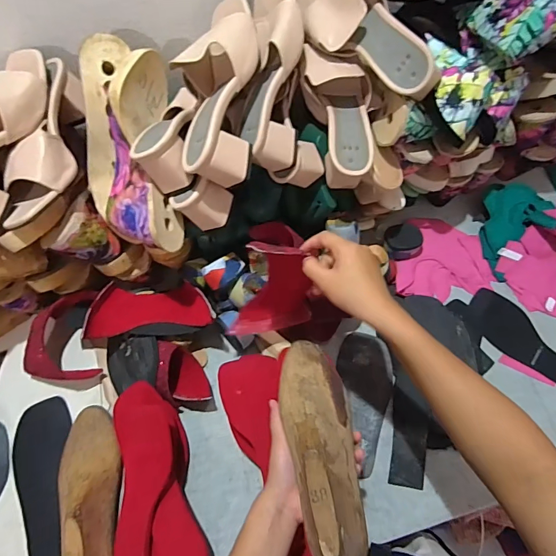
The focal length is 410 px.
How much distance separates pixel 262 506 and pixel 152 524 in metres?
0.166

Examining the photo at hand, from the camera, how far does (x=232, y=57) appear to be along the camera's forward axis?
1.519 feet

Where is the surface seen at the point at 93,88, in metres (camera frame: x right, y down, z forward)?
(-0.225, -0.233, 0.528)

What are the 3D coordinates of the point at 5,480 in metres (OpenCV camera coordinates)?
(-0.373, 0.280, 0.570)

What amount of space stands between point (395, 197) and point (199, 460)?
486mm

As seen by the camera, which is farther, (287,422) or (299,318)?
(299,318)

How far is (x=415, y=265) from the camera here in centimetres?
66.7

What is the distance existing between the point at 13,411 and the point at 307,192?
0.540 metres

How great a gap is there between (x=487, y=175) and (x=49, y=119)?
64.5cm

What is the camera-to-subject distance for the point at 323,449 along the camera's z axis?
36.9 cm

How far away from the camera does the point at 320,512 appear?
34.3 cm

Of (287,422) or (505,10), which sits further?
(505,10)

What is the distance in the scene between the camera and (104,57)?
1.723 feet

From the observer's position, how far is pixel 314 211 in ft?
1.994

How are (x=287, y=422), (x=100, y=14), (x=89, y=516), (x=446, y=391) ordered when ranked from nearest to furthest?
(x=446, y=391) < (x=287, y=422) < (x=89, y=516) < (x=100, y=14)

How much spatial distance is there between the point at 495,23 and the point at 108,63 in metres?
0.490

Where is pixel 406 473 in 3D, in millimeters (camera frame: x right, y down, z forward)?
(177, 269, 536)

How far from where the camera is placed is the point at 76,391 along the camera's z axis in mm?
620

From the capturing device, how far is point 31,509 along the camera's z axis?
0.554 meters

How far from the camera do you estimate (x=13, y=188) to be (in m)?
0.494

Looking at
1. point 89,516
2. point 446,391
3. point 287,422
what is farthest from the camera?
point 89,516

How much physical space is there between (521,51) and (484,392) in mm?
418
